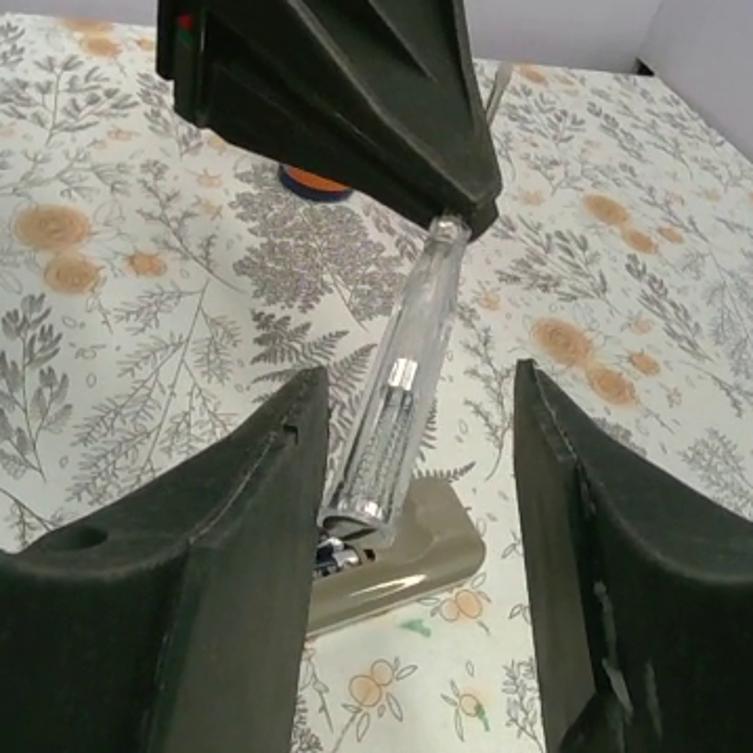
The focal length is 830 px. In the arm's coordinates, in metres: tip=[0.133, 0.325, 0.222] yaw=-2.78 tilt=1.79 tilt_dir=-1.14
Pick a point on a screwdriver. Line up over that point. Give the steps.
Screwdriver: at (366, 502)
Where the gripper would land: (421, 387)
Offset right in the image ≈ -0.009 m
Offset up in the image ≈ -0.030 m
Image right, in the arm's axes = (cos(yaw), sin(yaw)) = (cos(-2.78), sin(-2.78)) = (-0.935, -0.354)
Image up, in the arm's axes = (-sin(yaw), cos(yaw)) = (0.354, -0.935)
Move = offset right * image right + offset up * image up = -0.009 * (-0.935, -0.354) + (-0.030) * (0.354, -0.935) = (-0.002, 0.031) m
Goal = tip + move = (0.133, 0.325) + (-0.002, 0.031) = (0.131, 0.356) m
Distance to move = sqrt((-0.002)^2 + 0.031^2) = 0.031 m
Lined up before the move (within 0.02 m)? 0.031 >= 0.02, so no
